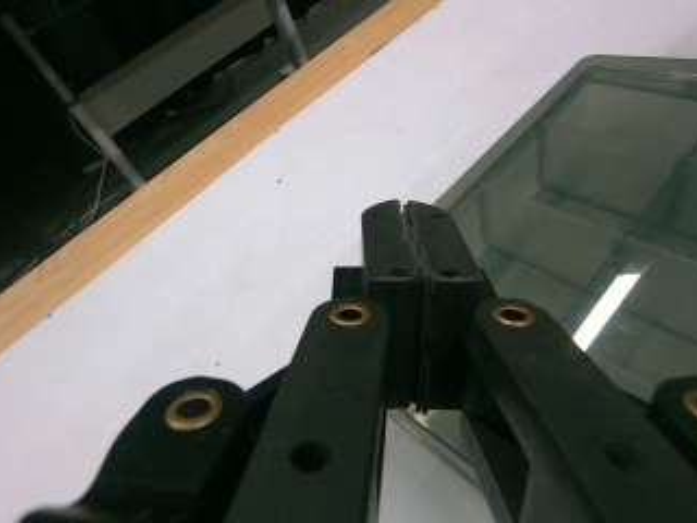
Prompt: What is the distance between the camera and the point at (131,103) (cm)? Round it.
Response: 156 cm

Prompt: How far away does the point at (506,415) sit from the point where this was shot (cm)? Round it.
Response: 7 cm

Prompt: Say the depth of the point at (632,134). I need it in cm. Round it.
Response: 20 cm

